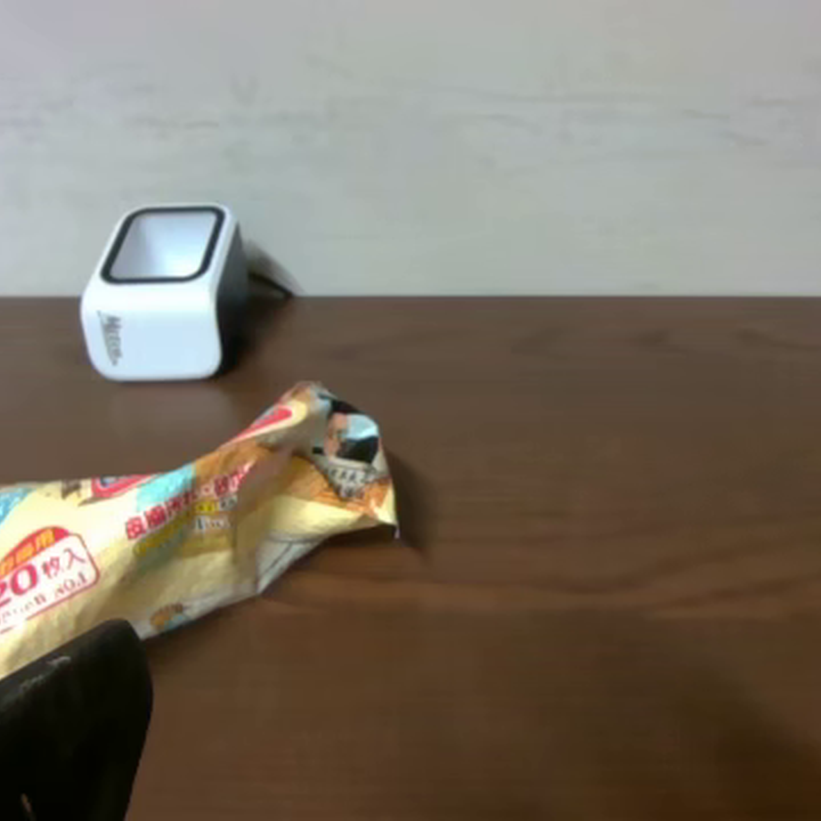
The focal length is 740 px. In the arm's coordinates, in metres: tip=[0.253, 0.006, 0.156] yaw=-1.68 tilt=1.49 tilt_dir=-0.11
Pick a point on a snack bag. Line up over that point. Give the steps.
Snack bag: pixel (137, 548)
Spot straight below the gripper: below the picture
Gap right in the picture ≈ -0.136 m
Gap up in the picture ≈ 0.145 m
Picture right, in the arm's axes = (cos(yaw), sin(yaw)) = (cos(-1.68), sin(-1.68)) = (-0.109, -0.994)
Picture up, in the arm's axes = (-sin(yaw), cos(yaw)) = (0.994, -0.109)
Move = gap right × picture right + gap up × picture up = -0.136 × (-0.109, -0.994) + 0.145 × (0.994, -0.109) = (0.159, 0.119) m
Target = tip + move = (0.253, 0.006) + (0.159, 0.119) = (0.412, 0.125) m
Length of the move = √(0.159² + 0.119²) = 0.199 m
Lined up already (within 0.02 m)? 0.199 ≥ 0.02, so no
